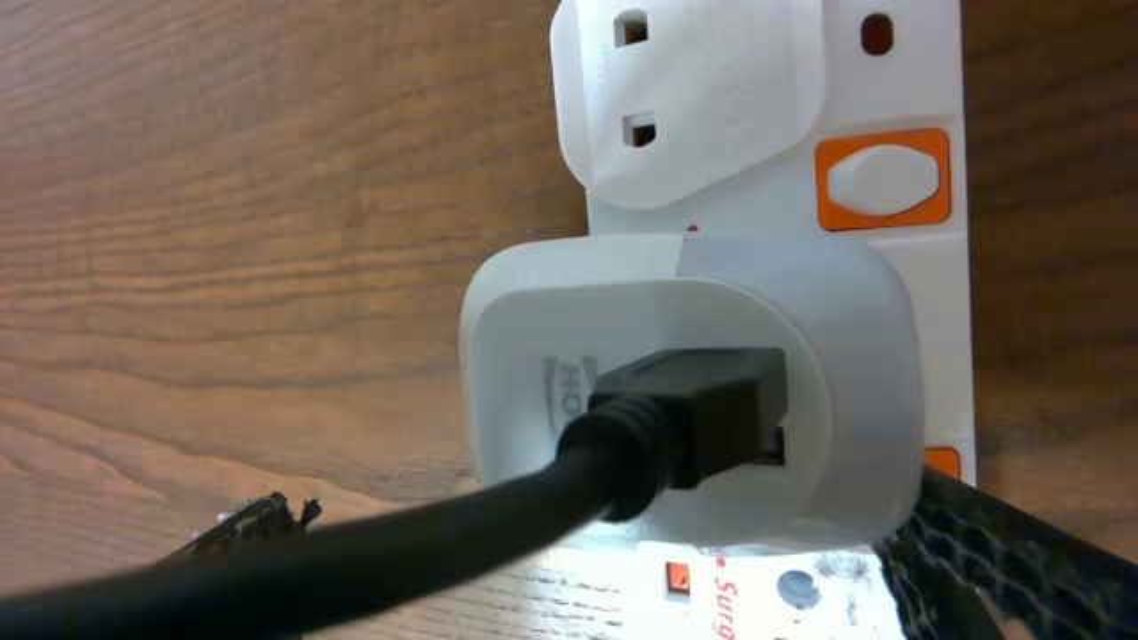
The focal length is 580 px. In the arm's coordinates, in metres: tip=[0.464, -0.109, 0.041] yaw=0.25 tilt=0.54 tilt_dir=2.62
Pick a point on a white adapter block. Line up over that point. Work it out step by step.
White adapter block: at (582, 303)
Spot straight below the gripper: (645, 447)
Error right in the image ≈ 0.006 m, after correcting for the viewing angle (in raw pixels, the point is left of the landing spot)
Error up in the image ≈ 0.038 m
Image right, in the arm's axes = (cos(yaw), sin(yaw)) = (cos(0.25), sin(0.25)) = (0.969, 0.247)
Image up, in the arm's axes = (-sin(yaw), cos(yaw)) = (-0.247, 0.969)
Move = error right × image right + error up × image up = 0.006 × (0.969, 0.247) + 0.038 × (-0.247, 0.969) = (-0.004, 0.038) m
New position = tip + move = (0.464, -0.109) + (-0.004, 0.038) = (0.460, -0.071) m
Length of the move = √((-0.004)² + 0.038²) = 0.038 m
Lined up to begin with (within 0.02 m)? 0.038 ≥ 0.02, so no
